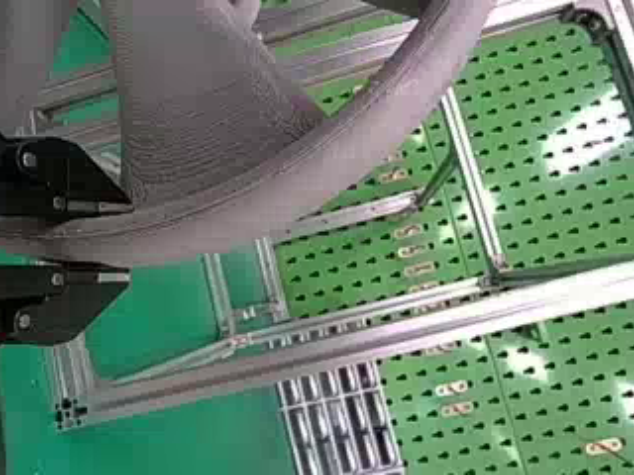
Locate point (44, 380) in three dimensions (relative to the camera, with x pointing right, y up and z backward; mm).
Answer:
(-182, -96, -276)

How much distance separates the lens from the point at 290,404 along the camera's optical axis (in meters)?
0.922

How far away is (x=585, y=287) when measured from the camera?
259 millimetres

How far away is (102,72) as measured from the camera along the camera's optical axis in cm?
31.1

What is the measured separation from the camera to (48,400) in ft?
0.904

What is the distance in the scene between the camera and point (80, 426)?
0.277 metres

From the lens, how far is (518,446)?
1.019 m

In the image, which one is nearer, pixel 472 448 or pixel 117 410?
pixel 117 410

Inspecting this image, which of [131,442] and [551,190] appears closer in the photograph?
[131,442]

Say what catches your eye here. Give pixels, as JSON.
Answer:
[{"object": "wheel", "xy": [274, 189]}]

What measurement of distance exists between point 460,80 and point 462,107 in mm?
78

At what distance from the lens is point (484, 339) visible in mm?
1055

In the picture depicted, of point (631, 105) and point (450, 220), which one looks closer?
point (631, 105)

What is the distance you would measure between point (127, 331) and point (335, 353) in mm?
230

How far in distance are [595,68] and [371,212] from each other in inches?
26.95

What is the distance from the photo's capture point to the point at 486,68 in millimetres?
1136

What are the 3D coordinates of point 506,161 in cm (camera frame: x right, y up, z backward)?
(47.9, 19.3, -110.2)

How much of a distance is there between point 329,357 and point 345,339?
0.015 metres
